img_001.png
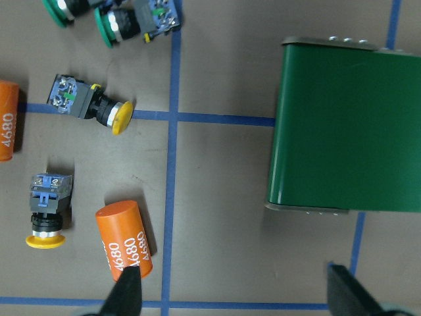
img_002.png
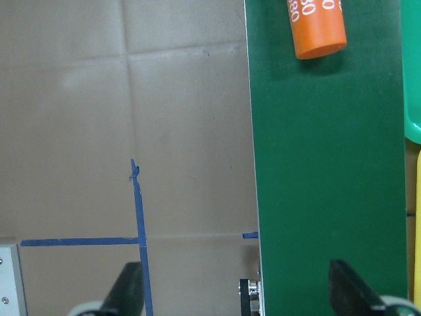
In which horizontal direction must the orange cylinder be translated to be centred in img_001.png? right
